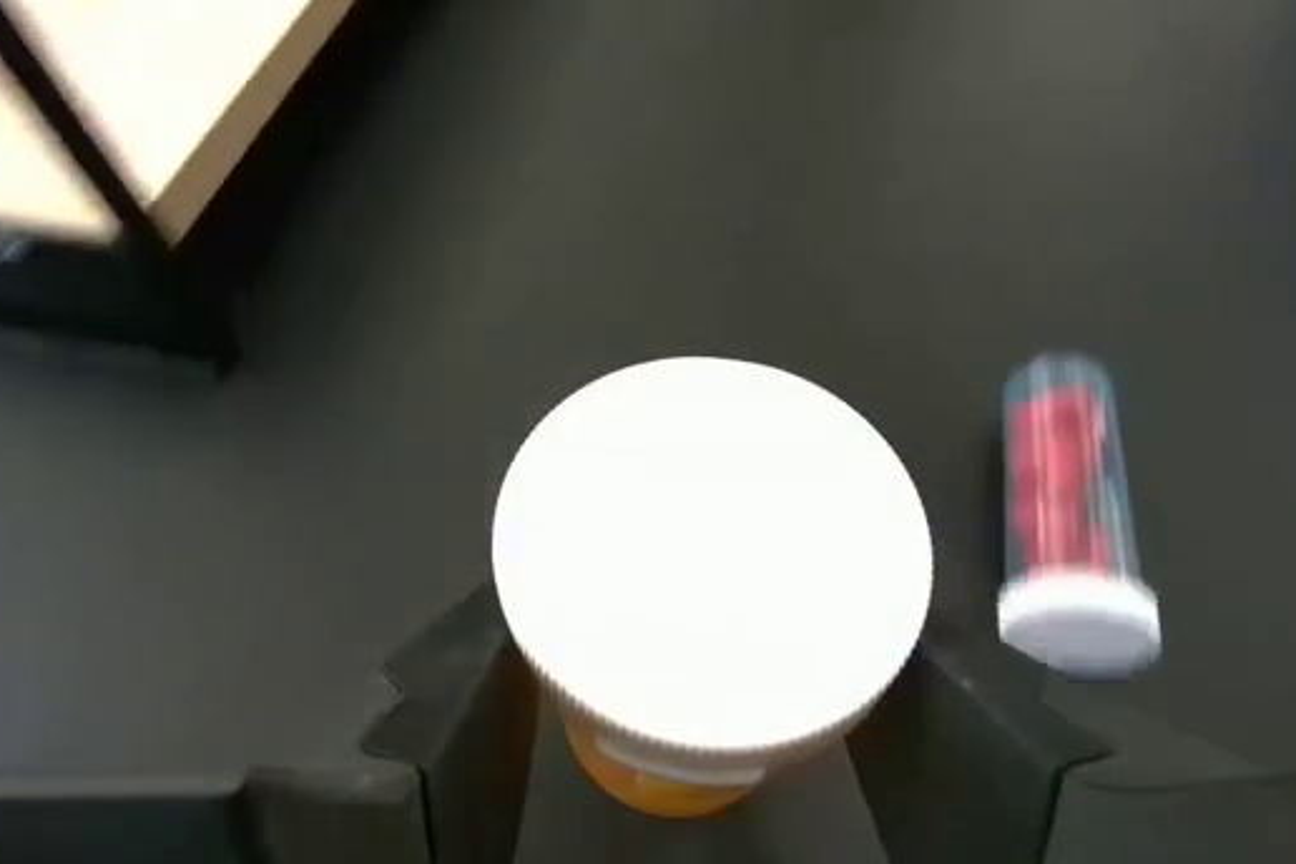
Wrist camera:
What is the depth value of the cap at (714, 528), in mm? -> 83 mm.
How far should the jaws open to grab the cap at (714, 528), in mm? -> 44 mm.
